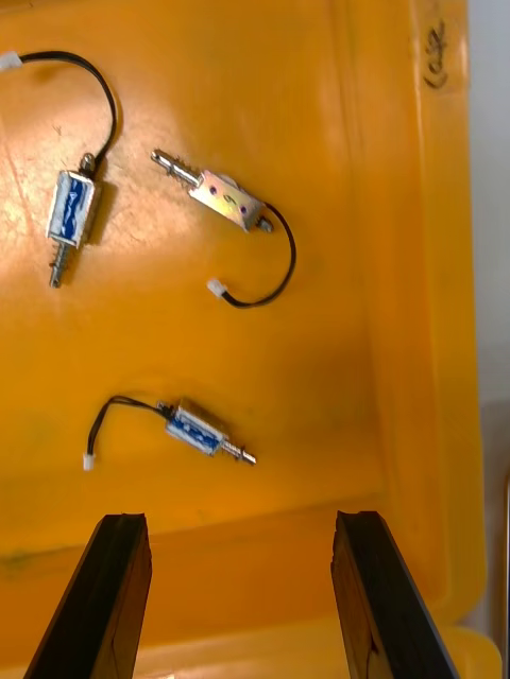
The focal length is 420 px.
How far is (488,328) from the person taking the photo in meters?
0.213

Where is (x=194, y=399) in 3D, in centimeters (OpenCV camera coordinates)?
(-2.6, 3.7, 22.1)

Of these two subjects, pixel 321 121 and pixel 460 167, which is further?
pixel 321 121

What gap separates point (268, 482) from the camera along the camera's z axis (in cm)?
23.7

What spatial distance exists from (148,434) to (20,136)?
0.516 feet

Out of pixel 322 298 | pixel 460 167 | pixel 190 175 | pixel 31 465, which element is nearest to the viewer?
pixel 460 167

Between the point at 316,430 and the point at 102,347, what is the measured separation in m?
0.121

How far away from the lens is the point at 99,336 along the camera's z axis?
0.692 feet

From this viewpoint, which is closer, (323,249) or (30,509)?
(323,249)

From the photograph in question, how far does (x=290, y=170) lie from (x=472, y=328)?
0.103 m

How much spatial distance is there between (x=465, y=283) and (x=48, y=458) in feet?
0.733

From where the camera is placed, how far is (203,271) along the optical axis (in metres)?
0.202

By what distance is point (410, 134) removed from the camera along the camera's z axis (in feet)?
0.427

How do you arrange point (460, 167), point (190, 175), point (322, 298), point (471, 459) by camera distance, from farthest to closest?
1. point (322, 298)
2. point (190, 175)
3. point (471, 459)
4. point (460, 167)

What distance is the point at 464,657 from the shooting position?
188mm

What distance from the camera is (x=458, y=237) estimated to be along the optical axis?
0.443 ft

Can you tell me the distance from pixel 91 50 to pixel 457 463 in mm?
225

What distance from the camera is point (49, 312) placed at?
0.679ft

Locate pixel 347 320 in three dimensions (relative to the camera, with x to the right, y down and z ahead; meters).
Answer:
(0.052, -0.004, 0.210)

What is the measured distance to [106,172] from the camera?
7.43 inches

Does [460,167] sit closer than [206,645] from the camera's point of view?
Yes

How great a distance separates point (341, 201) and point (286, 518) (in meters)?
0.177

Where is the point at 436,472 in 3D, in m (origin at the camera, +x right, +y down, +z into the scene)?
(0.075, 0.057, 0.163)
